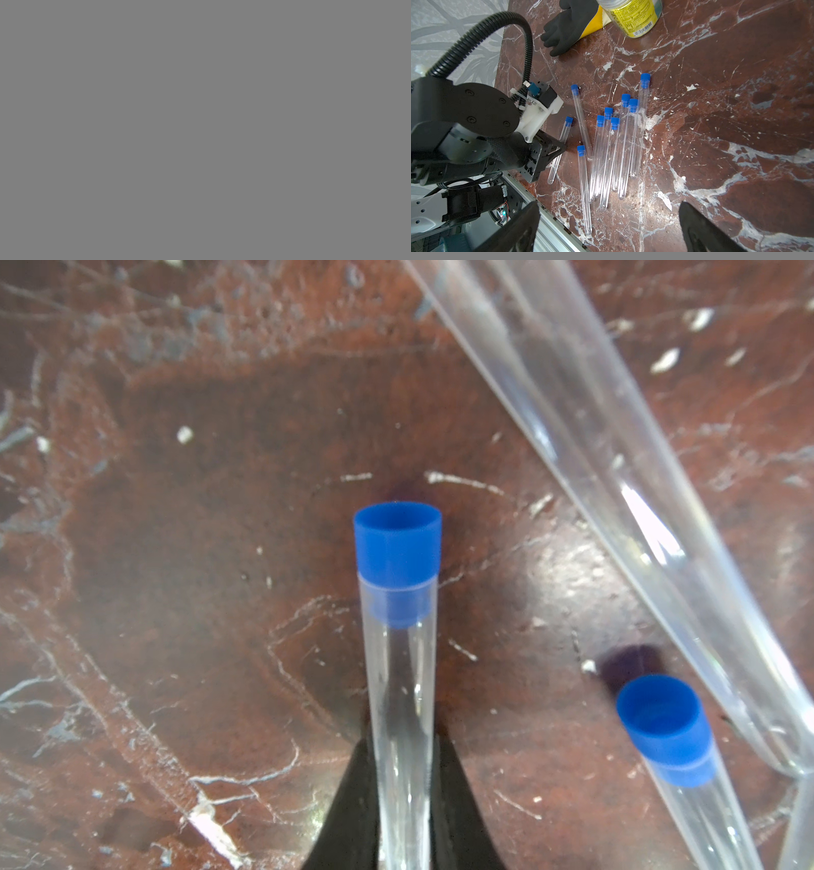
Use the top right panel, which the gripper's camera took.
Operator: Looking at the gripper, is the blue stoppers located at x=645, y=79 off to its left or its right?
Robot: right
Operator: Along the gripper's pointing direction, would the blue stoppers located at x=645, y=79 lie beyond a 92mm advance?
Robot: yes
